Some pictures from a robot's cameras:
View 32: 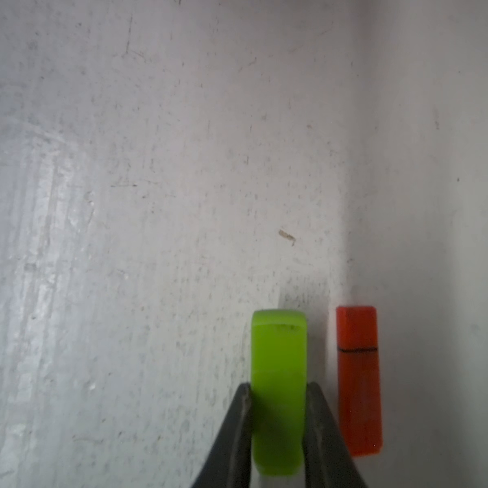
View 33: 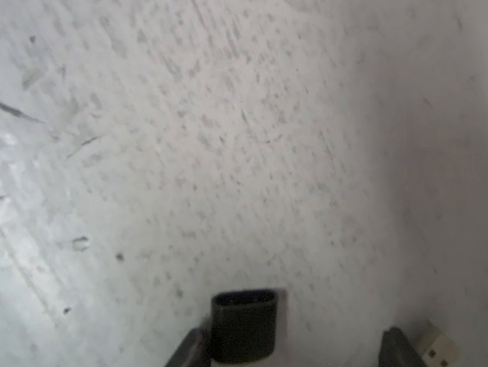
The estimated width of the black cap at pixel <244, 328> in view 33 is 1.7 cm.
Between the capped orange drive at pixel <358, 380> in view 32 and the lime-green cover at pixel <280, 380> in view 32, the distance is 4.3 cm.
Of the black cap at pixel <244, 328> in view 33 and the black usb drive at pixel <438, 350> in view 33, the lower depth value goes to the black cap.
